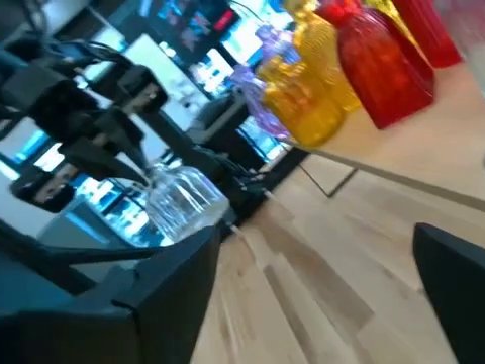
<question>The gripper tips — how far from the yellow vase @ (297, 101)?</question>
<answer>24.3 centimetres, roughly.</answer>
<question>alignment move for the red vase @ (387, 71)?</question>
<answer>6.7 centimetres to the right and 4.8 centimetres up.</answer>
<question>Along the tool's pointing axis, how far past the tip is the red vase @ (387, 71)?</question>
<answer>Approx. 16.9 centimetres.</answer>
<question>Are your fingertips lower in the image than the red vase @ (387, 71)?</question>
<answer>Yes.</answer>
